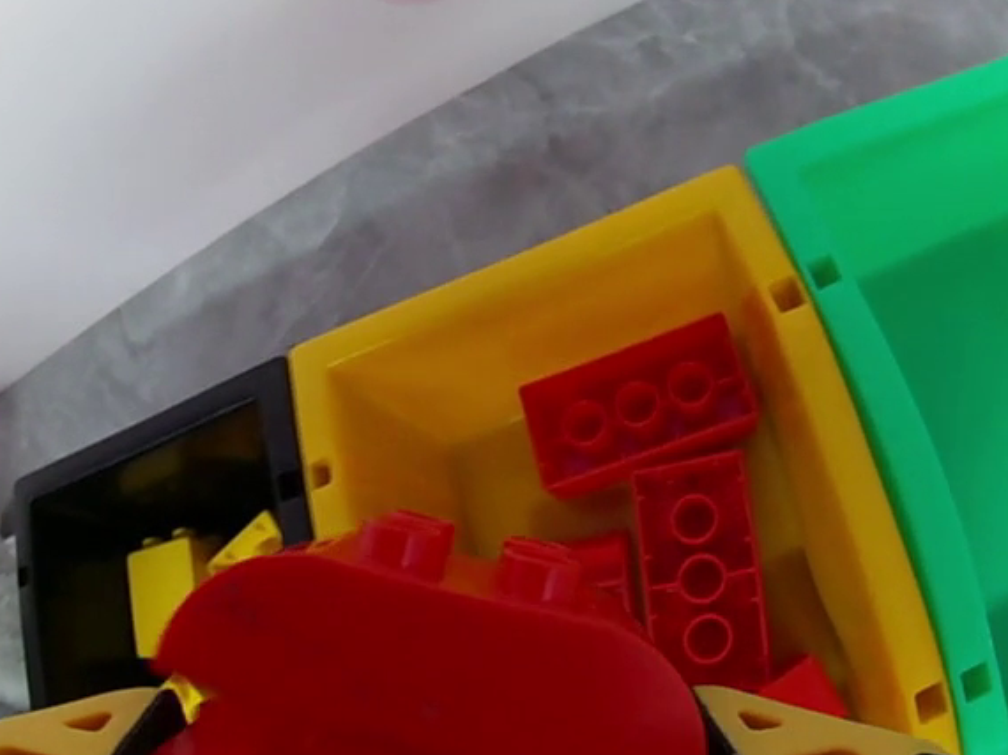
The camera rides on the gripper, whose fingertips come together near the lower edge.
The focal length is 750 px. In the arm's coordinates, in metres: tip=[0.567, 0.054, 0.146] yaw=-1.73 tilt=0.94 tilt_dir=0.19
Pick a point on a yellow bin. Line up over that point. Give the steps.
Yellow bin: pixel (405, 396)
Where the gripper would land: (432, 732)
Offset right in the picture ≈ -0.042 m
Offset up in the picture ≈ 0.079 m
Picture right, in the arm's axes = (cos(yaw), sin(yaw)) = (cos(-1.73), sin(-1.73)) = (-0.159, -0.987)
Picture up, in the arm's axes = (-sin(yaw), cos(yaw)) = (0.987, -0.159)
Move = offset right × picture right + offset up × picture up = -0.042 × (-0.159, -0.987) + 0.079 × (0.987, -0.159) = (0.085, 0.029) m
Goal = tip + move = (0.567, 0.054) + (0.085, 0.029) = (0.652, 0.083) m
Length of the move = √(0.085² + 0.029²) = 0.090 m
Lined up already (within 0.02 m)? 0.090 ≥ 0.02, so no
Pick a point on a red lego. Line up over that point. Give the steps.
Red lego: pixel (660, 400)
Where the gripper would land: (432, 732)
Offset right in the picture ≈ 0.022 m
Offset up in the picture ≈ 0.075 m
Picture right, in the arm's axes = (cos(yaw), sin(yaw)) = (cos(-1.73), sin(-1.73)) = (-0.159, -0.987)
Picture up, in the arm's axes = (-sin(yaw), cos(yaw)) = (0.987, -0.159)
Move = offset right × picture right + offset up × picture up = 0.022 × (-0.159, -0.987) + 0.075 × (0.987, -0.159) = (0.071, -0.034) m
Goal = tip + move = (0.567, 0.054) + (0.071, -0.034) = (0.638, 0.020) m
Length of the move = √(0.071² + (-0.034)²) = 0.079 m
Lined up already (within 0.02 m)? 0.079 ≥ 0.02, so no
